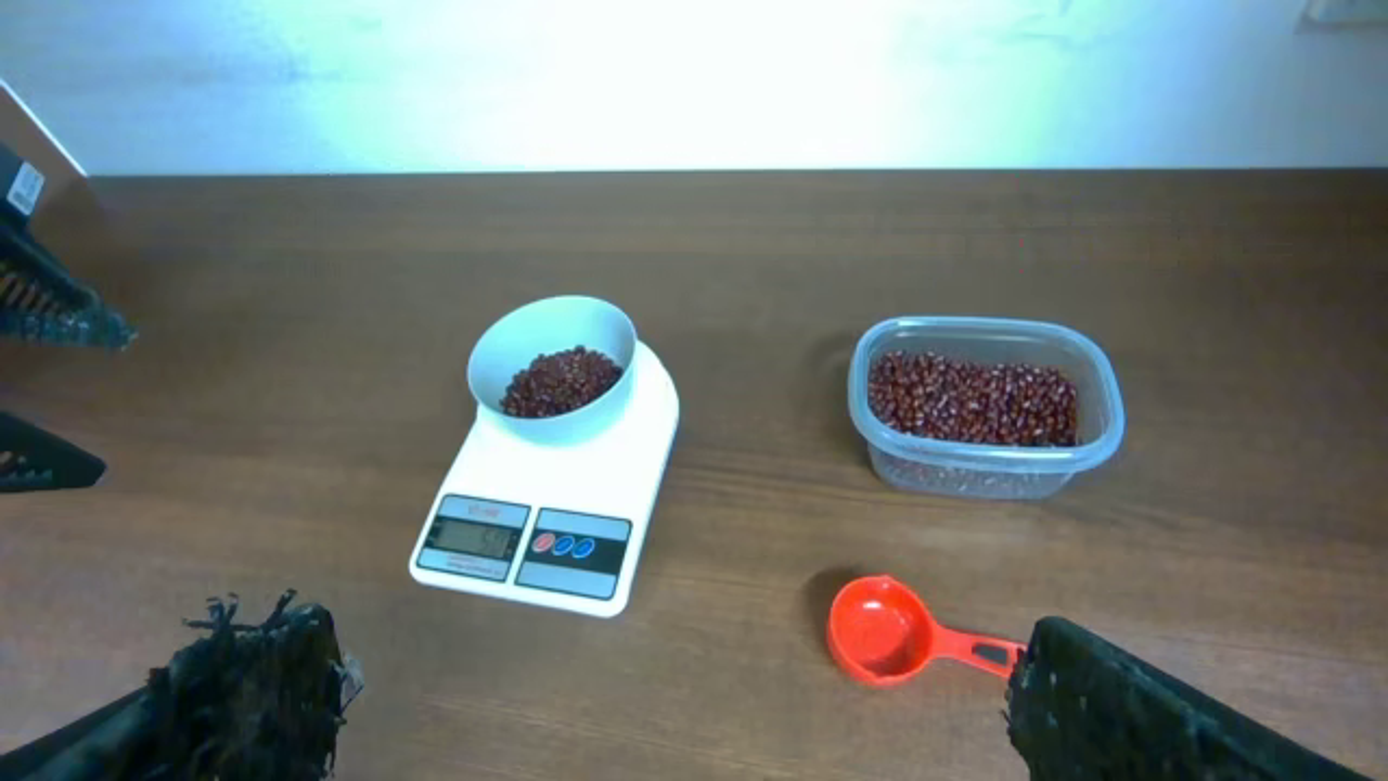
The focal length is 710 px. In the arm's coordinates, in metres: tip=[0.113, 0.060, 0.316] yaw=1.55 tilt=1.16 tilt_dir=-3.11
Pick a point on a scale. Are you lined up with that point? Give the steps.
Scale: at (532, 534)
Spot straight below the gripper: below the image
Offset right in the image ≈ -0.142 m
Offset up in the image ≈ 0.206 m
Image right, in the arm's axes = (cos(yaw), sin(yaw)) = (cos(1.55), sin(1.55)) = (0.021, 1.000)
Image up, in the arm's axes = (-sin(yaw), cos(yaw)) = (-1.000, 0.021)
Move = offset right × image right + offset up × image up = -0.142 × (0.021, 1.000) + 0.206 × (-1.000, 0.021) = (-0.209, -0.138) m
New position = tip + move = (0.113, 0.060) + (-0.209, -0.138) = (-0.096, -0.078) m
Distance to move = √((-0.209)² + (-0.138)²) = 0.250 m
Lined up (within 0.02 m)? 0.250 ≥ 0.02, so no
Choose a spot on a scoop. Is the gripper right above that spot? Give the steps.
Scoop: at (890, 638)
Spot straight below the gripper: below the image
Offset right in the image ≈ 0.081 m
Offset up in the image ≈ 0.130 m
Image right, in the arm's axes = (cos(yaw), sin(yaw)) = (cos(1.55), sin(1.55)) = (0.021, 1.000)
Image up, in the arm's axes = (-sin(yaw), cos(yaw)) = (-1.000, 0.021)
Move = offset right × image right + offset up × image up = 0.081 × (0.021, 1.000) + 0.130 × (-1.000, 0.021) = (-0.128, 0.084) m
New position = tip + move = (0.113, 0.060) + (-0.128, 0.084) = (-0.015, 0.144) m
Distance to move = √((-0.128)² + 0.084²) = 0.153 m
Lined up (within 0.02 m)? 0.153 ≥ 0.02, so no
